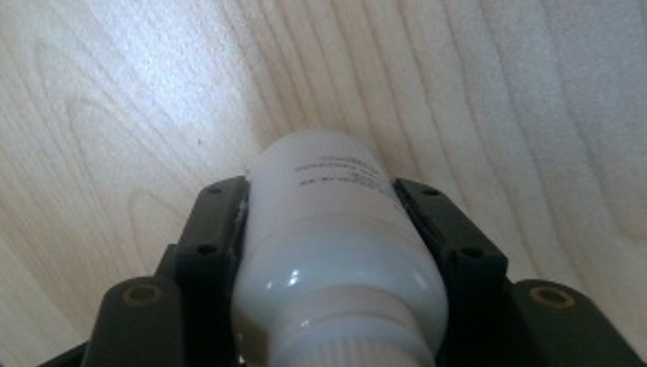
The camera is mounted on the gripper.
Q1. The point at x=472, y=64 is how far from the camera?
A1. 12.0 centimetres

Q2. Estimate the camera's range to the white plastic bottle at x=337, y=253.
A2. 6.9 centimetres

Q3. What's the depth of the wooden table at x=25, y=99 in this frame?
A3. 11.8 centimetres

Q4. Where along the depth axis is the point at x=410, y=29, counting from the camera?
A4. 11.6 centimetres

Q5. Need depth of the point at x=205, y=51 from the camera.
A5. 11.6 centimetres

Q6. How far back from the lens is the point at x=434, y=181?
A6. 13.2 centimetres

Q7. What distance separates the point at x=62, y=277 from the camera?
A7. 14.1 centimetres

